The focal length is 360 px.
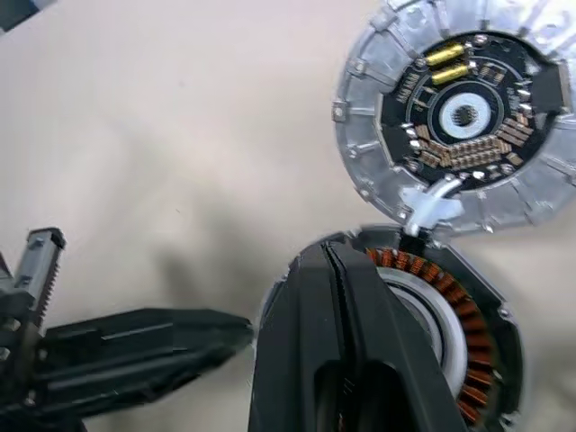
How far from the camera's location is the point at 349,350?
0.061 metres

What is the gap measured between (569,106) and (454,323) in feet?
0.251

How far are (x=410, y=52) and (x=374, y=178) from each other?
0.046 m

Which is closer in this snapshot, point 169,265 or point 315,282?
point 315,282

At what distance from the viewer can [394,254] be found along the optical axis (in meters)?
0.139

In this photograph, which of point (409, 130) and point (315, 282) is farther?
point (409, 130)

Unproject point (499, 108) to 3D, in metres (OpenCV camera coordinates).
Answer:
(0.072, -0.037, 0.115)

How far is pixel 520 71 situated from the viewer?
0.354 ft

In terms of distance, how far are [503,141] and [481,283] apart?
0.164 feet

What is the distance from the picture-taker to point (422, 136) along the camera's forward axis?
5.04 inches

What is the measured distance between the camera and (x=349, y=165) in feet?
0.455

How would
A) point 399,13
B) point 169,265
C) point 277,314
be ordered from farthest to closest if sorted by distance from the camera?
point 169,265 > point 399,13 > point 277,314

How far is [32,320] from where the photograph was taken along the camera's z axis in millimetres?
121

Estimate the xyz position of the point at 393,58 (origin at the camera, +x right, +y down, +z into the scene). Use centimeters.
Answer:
(3.7, -5.5, 11.8)

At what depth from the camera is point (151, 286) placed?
0.662ft

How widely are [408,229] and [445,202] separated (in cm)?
1.7

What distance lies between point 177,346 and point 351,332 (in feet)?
0.281

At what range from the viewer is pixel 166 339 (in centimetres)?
12.7

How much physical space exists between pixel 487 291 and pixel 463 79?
0.073 meters

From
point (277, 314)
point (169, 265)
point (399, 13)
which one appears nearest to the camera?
point (277, 314)

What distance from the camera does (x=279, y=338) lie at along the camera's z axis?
0.064 meters

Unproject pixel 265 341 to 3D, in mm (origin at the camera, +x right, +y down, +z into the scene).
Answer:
(-4, 22, 64)

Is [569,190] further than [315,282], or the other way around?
[569,190]
